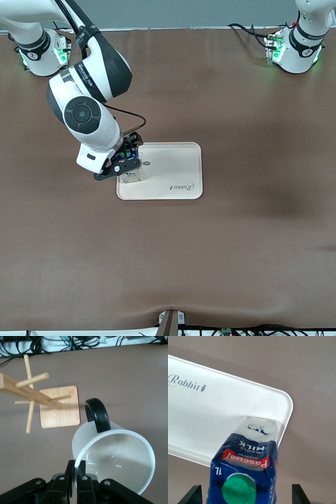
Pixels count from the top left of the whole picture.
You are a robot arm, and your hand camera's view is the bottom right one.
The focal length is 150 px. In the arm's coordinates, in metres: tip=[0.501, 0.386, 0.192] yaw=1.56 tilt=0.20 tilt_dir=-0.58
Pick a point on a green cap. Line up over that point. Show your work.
Green cap: pixel (238, 493)
Where the gripper would land: (246, 487)
Gap right in the picture ≈ -0.003 m
Gap up in the picture ≈ 0.011 m (measured in the arm's xy plane; from this camera angle, the point appears below the landing spot)
Picture right, in the arm's axes = (cos(yaw), sin(yaw)) = (cos(1.56), sin(1.56)) = (0.011, 1.000)
Picture up, in the arm's axes = (-sin(yaw), cos(yaw)) = (-1.000, 0.011)
Move = gap right × picture right + gap up × picture up = -0.003 × (0.011, 1.000) + 0.011 × (-1.000, 0.011) = (-0.011, -0.003) m
New position = tip + move = (0.501, 0.386) + (-0.011, -0.003) = (0.490, 0.383) m
Distance to move = √((-0.011)² + (-0.003)²) = 0.011 m
Lined up before moving (within 0.02 m)? 0.011 < 0.02, so yes
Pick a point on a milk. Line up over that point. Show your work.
Milk: pixel (244, 474)
Where the gripper would land: (246, 487)
Gap right in the picture ≈ 0.001 m
Gap up in the picture ≈ 0.025 m
Picture right, in the arm's axes = (cos(yaw), sin(yaw)) = (cos(1.56), sin(1.56)) = (0.011, 1.000)
Picture up, in the arm's axes = (-sin(yaw), cos(yaw)) = (-1.000, 0.011)
Move = gap right × picture right + gap up × picture up = 0.001 × (0.011, 1.000) + 0.025 × (-1.000, 0.011) = (-0.025, 0.001) m
New position = tip + move = (0.501, 0.386) + (-0.025, 0.001) = (0.476, 0.387) m
Distance to move = √((-0.025)² + 0.001²) = 0.025 m
Lined up before moving (within 0.02 m)? 0.025 ≥ 0.02, so no
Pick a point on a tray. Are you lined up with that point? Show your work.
Tray: pixel (216, 414)
Where the gripper would land: (246, 487)
Gap right in the picture ≈ -0.097 m
Gap up in the picture ≈ 0.044 m
Picture right, in the arm's axes = (cos(yaw), sin(yaw)) = (cos(1.56), sin(1.56)) = (0.011, 1.000)
Picture up, in the arm's axes = (-sin(yaw), cos(yaw)) = (-1.000, 0.011)
Move = gap right × picture right + gap up × picture up = -0.097 × (0.011, 1.000) + 0.044 × (-1.000, 0.011) = (-0.045, -0.097) m
New position = tip + move = (0.501, 0.386) + (-0.045, -0.097) = (0.456, 0.289) m
Distance to move = √((-0.045)² + (-0.097)²) = 0.107 m
Lined up (within 0.02 m)? 0.107 ≥ 0.02, so no
